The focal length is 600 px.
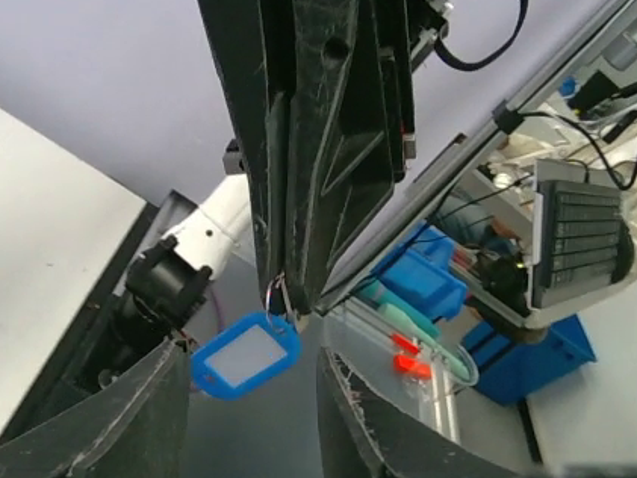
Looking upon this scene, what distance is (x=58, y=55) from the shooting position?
2.707 ft

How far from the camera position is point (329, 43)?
18.9cm

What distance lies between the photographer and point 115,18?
79.4cm

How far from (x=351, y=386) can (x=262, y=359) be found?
0.08 metres

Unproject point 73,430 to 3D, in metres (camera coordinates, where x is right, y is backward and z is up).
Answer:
(-0.037, -0.086, -0.029)

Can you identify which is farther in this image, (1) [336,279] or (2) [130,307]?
(1) [336,279]

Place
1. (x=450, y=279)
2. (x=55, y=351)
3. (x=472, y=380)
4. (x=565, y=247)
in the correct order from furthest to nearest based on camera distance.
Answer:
(x=450, y=279), (x=472, y=380), (x=565, y=247), (x=55, y=351)

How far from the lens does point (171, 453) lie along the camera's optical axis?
122 millimetres

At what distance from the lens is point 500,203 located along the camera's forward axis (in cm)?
90.4

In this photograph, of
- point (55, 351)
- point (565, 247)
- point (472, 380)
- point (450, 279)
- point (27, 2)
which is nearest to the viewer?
point (55, 351)

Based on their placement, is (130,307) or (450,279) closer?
(130,307)

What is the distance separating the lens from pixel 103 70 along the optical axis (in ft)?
2.73

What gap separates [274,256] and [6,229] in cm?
58.9

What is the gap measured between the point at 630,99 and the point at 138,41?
23.57 inches

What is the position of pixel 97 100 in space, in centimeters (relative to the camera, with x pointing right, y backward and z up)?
(-32.1, -85.6, 20.1)

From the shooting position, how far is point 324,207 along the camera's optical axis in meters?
0.19

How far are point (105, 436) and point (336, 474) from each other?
0.04 metres

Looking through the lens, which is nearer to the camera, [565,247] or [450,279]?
[565,247]

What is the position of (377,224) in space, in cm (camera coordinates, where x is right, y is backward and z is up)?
(8.8, -92.2, 2.0)

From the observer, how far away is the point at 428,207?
876 millimetres

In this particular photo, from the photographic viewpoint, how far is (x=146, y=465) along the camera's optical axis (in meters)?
0.10

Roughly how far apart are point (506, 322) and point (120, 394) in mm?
1600

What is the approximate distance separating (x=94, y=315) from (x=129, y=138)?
0.33m
